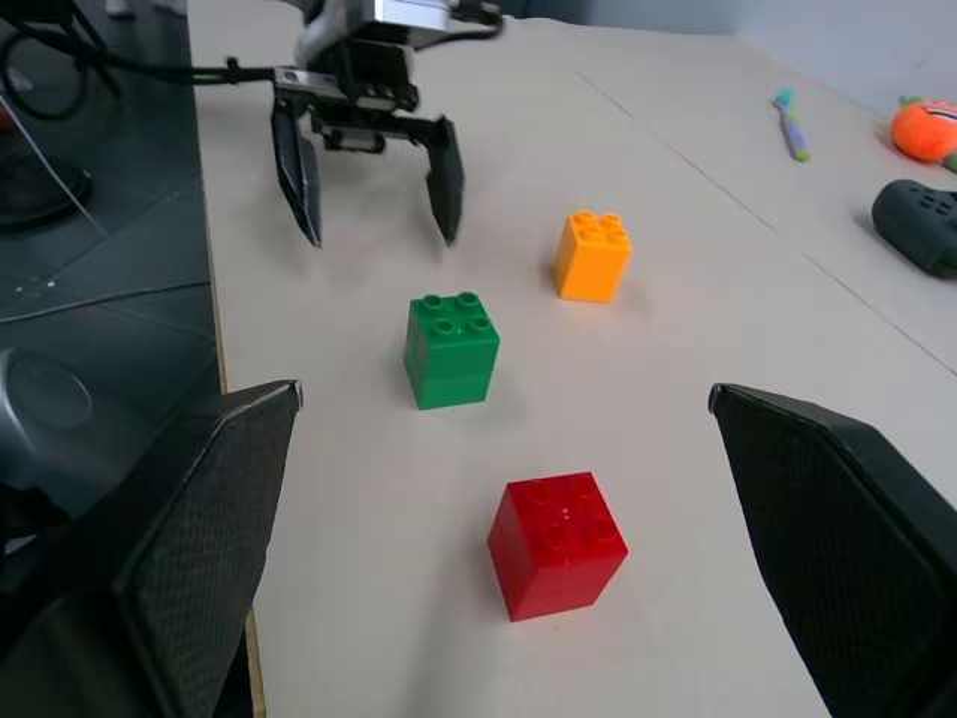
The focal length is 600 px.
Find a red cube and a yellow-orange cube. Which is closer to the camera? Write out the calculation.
Red cube: at (557, 543), depth ≈ 17.7 cm
Yellow-orange cube: at (591, 253), depth ≈ 31.2 cm
Comparison: 17.7 < 31.2
Closer: red cube
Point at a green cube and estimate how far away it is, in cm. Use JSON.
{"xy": [450, 346], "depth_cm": 23.7}
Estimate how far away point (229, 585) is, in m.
0.071
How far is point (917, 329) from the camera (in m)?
0.373
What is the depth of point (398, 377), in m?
0.268
